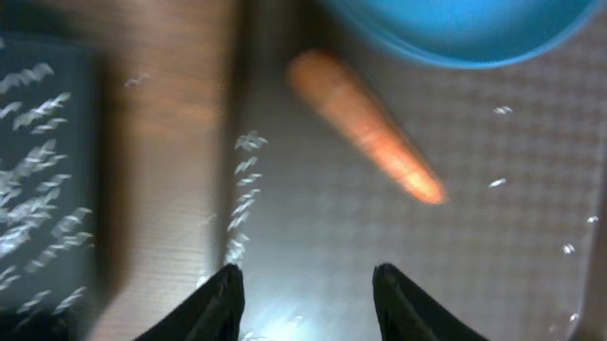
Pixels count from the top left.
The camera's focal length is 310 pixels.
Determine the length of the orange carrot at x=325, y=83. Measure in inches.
That's around 5.4 inches.
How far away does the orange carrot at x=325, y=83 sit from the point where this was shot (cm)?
The camera is 18.7 centimetres from the orange carrot at x=325, y=83.
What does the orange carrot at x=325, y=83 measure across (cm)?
About 2.5 centimetres, judging by the image.
